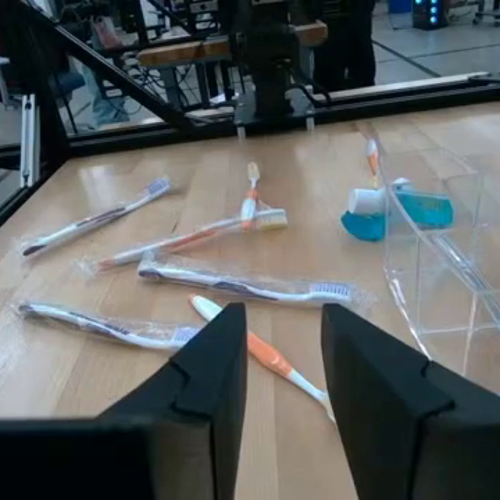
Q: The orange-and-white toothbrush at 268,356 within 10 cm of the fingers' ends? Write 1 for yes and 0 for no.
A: 0
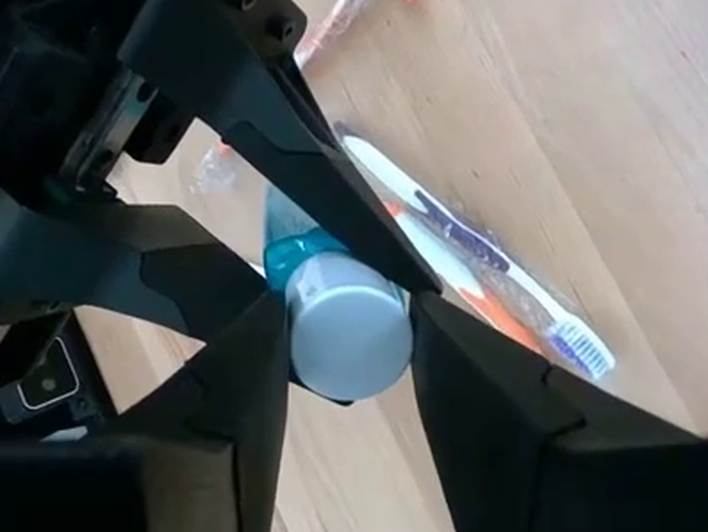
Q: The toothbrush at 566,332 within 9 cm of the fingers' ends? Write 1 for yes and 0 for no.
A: 0
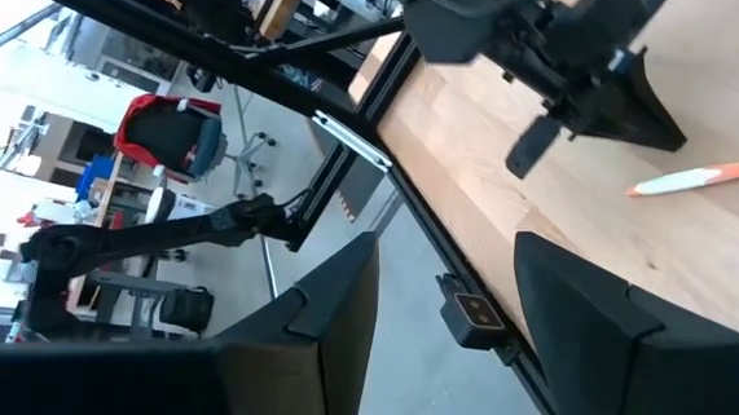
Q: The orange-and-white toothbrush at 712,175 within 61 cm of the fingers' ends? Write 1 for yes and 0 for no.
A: 1
